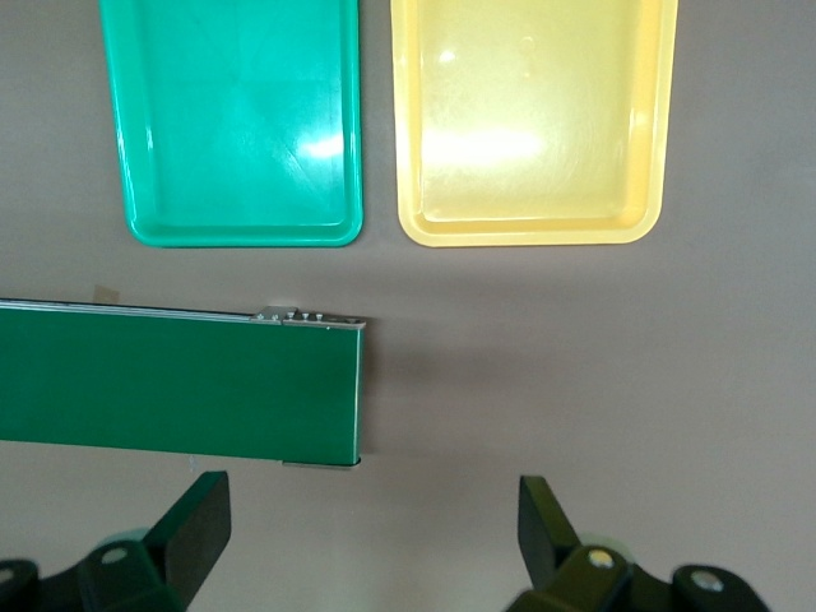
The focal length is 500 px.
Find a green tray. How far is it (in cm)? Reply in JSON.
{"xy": [236, 92], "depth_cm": 51.1}
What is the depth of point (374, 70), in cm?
49.9
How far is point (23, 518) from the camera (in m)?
0.633
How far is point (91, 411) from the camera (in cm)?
51.8
